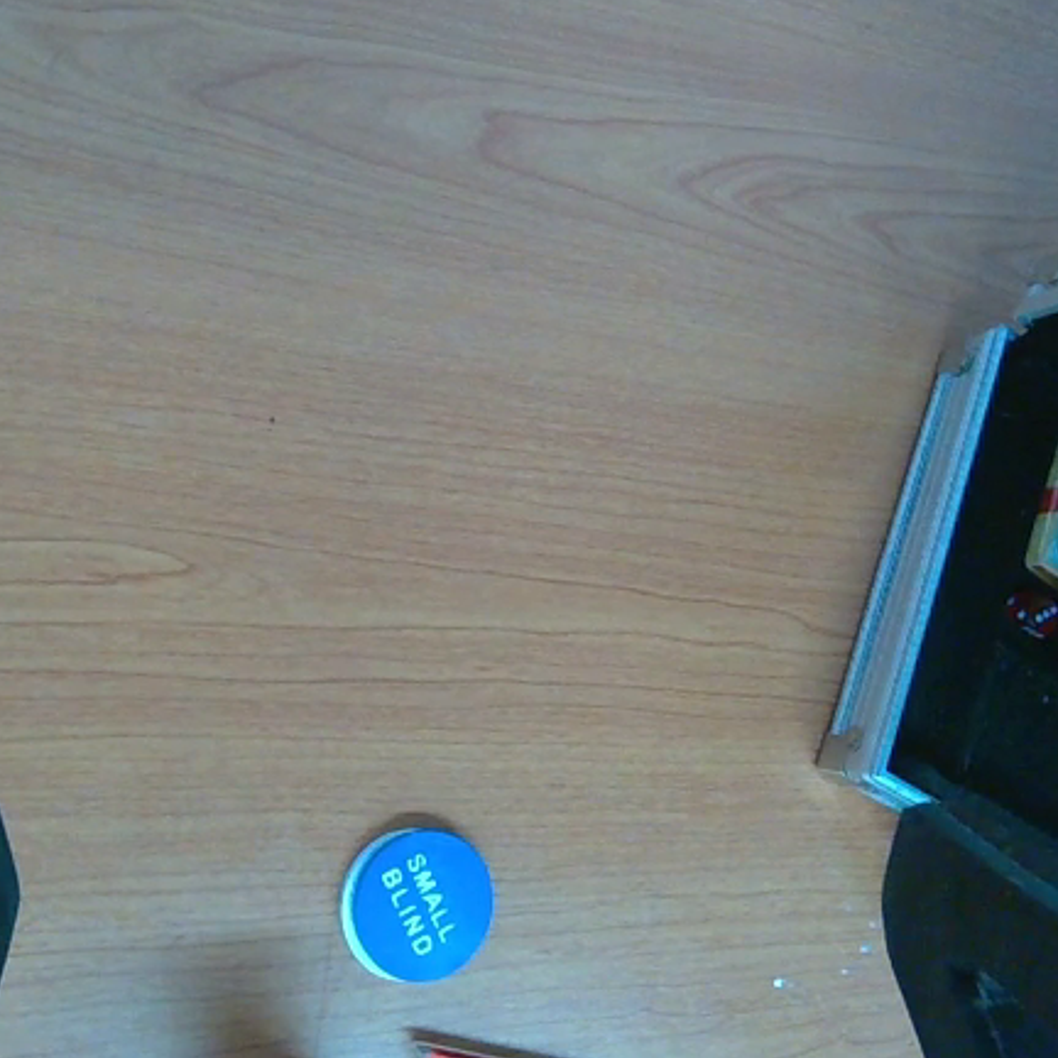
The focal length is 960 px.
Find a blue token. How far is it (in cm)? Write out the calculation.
Pixel: (420, 887)
Edges: (341, 904), (493, 904)
Size in the image = 493 - 341 = 152 px
Physical size ≈ 5.0 cm
Distance from the camera = focal length × physical size / size in the image = 960 × 5.0 / 152 = 31.6 cm
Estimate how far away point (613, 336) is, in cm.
37.4
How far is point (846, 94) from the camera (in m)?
0.440
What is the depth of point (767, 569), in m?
0.382
